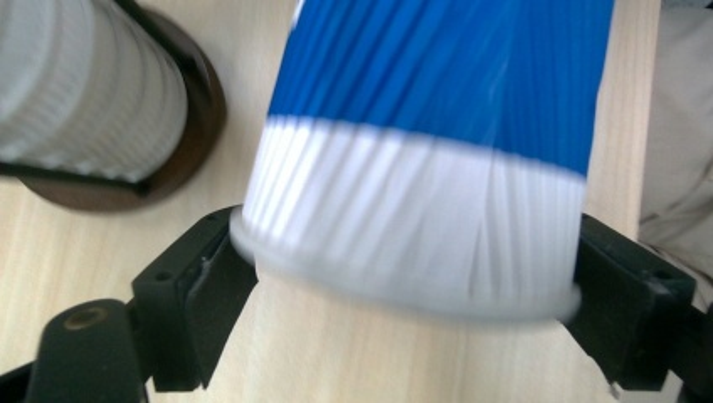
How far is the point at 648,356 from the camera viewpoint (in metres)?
0.063

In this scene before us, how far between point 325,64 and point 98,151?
4.50 inches

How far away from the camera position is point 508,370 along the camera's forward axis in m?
0.183

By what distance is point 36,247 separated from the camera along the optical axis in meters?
0.183

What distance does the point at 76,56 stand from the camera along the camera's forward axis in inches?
4.26

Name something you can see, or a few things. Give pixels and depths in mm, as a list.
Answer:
- cup [436, 93]: 59 mm

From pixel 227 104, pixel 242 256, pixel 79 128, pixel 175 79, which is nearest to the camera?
pixel 242 256

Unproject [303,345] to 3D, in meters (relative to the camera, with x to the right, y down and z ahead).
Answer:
(-0.027, 0.072, 0.182)

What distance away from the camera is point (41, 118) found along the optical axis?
4.16 inches

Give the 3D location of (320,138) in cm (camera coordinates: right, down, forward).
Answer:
(-0.6, -1.1, 6.4)

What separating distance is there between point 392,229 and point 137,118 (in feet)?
0.421

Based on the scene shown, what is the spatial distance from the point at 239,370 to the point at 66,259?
10.4cm

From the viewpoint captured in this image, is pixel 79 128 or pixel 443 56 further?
pixel 79 128

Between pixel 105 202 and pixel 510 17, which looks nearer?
pixel 510 17

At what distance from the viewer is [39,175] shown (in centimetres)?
11.5

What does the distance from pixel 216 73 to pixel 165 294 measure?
15.9 centimetres

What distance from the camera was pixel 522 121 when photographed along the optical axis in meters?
0.062

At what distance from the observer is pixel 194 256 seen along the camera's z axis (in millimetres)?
69
